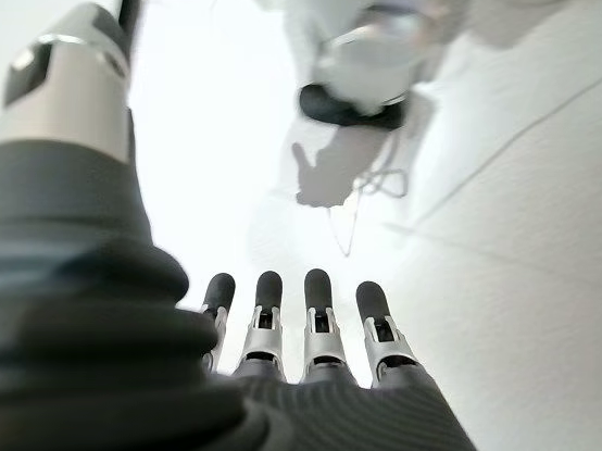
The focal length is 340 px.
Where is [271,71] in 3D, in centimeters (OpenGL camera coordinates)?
(-5.8, 29.4, -64.2)

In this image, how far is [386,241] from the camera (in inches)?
26.56

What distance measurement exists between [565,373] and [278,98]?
0.747 metres

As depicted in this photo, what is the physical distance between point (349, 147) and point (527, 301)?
1.435 ft

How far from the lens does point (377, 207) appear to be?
0.668 meters

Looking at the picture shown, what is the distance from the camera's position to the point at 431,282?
2.234 ft

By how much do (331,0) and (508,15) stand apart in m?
0.312

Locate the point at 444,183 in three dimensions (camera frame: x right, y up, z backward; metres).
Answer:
(0.267, 0.080, -0.659)

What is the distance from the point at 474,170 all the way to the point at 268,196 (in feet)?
1.258

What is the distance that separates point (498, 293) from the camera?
2.228 feet

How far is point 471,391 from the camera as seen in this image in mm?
701

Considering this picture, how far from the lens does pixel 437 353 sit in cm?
69.6

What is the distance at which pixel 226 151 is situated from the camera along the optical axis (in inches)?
25.80

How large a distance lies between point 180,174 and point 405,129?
439mm

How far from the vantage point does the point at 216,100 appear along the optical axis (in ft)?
2.115

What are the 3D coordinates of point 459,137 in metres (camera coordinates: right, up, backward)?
(0.289, 0.163, -0.650)

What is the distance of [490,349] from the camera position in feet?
2.273

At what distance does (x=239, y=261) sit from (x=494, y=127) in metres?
0.536
